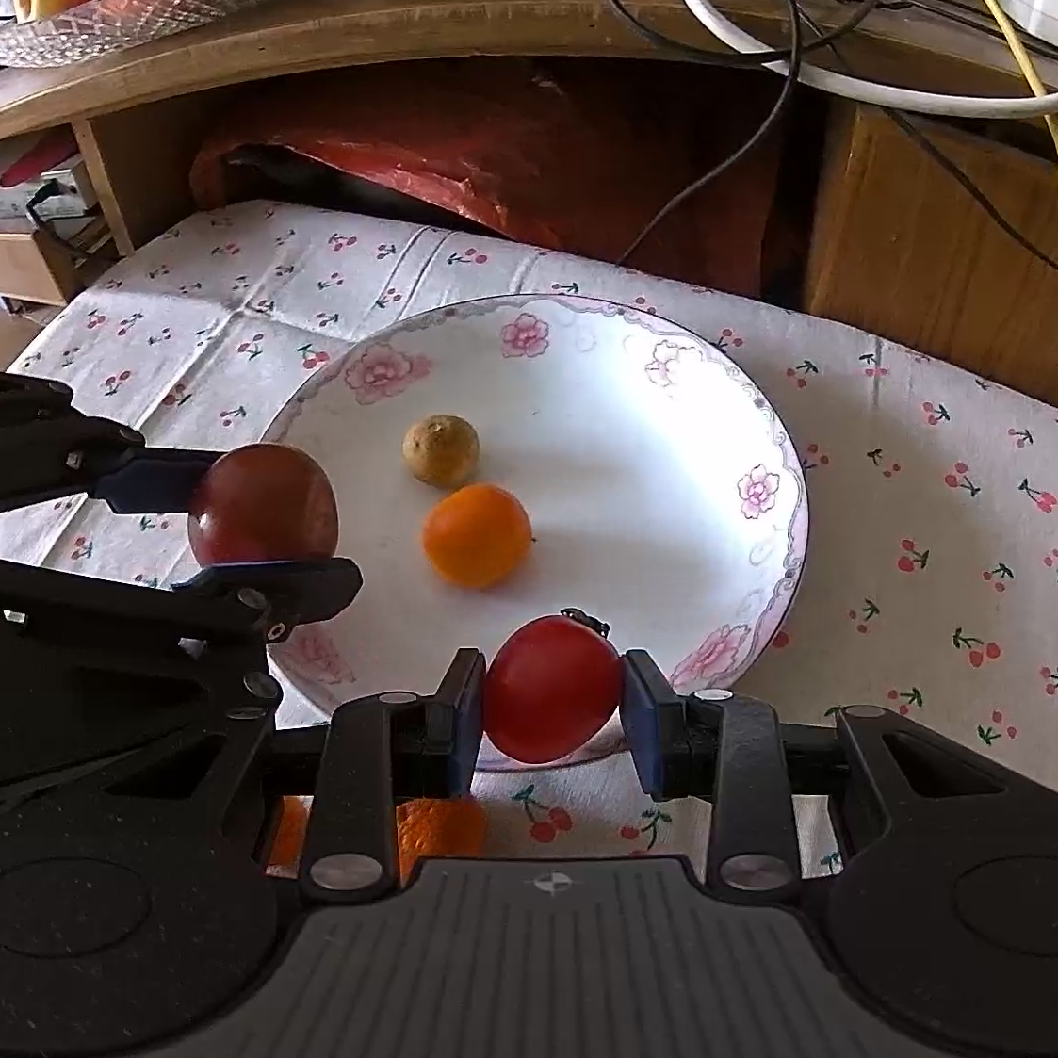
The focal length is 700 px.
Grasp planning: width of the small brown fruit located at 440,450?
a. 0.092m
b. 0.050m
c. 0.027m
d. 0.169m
c
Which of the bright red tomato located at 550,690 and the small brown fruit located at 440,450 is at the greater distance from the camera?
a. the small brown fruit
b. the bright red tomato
a
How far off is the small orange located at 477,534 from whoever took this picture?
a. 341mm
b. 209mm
b
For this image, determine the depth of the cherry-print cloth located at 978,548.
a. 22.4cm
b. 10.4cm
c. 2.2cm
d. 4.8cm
a
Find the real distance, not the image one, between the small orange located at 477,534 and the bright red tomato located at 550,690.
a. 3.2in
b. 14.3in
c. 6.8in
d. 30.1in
a
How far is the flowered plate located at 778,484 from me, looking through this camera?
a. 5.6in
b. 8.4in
b
